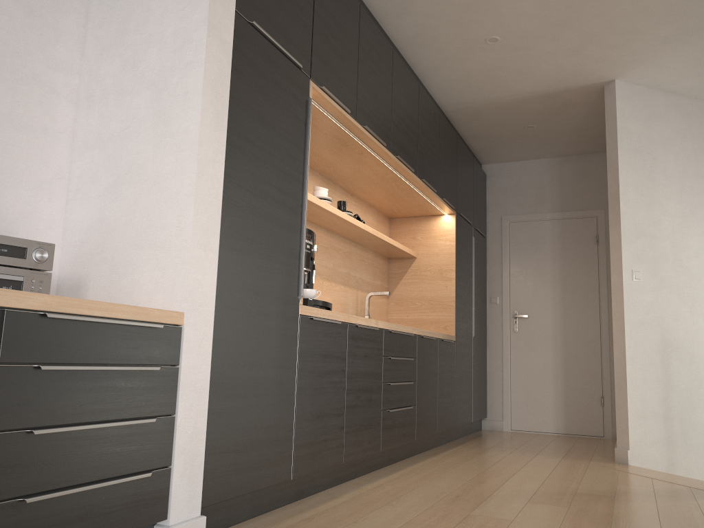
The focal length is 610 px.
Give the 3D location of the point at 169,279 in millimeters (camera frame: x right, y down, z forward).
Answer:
(-604, 51, 2016)

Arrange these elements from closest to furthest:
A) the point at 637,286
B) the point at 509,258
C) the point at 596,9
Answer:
the point at 596,9, the point at 637,286, the point at 509,258

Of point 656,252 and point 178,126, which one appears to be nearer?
point 178,126

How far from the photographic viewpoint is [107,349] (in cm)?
167

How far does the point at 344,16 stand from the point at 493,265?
358 cm

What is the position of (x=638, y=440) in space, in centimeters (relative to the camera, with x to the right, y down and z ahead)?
(191, 117, 406)

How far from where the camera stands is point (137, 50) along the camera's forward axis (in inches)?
88.6

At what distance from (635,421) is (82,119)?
376cm

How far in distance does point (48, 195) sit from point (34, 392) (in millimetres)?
993

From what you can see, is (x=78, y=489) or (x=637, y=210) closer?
(x=78, y=489)

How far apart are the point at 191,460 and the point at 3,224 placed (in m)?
1.01

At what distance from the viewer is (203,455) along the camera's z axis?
202cm

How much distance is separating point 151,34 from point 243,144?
51 centimetres

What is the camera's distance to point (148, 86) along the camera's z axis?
2.20 metres

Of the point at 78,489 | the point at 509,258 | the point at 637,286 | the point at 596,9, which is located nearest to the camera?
the point at 78,489

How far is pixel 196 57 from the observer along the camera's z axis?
6.97 feet

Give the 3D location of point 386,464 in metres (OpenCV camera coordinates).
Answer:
(0.21, 1.20, 3.65)

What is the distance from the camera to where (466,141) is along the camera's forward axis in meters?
5.77

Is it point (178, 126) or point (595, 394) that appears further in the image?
point (595, 394)

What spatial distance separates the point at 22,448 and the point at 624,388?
375 centimetres

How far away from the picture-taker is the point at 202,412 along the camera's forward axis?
2.03 metres

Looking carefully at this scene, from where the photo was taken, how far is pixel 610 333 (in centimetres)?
564

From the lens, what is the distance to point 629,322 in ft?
13.7
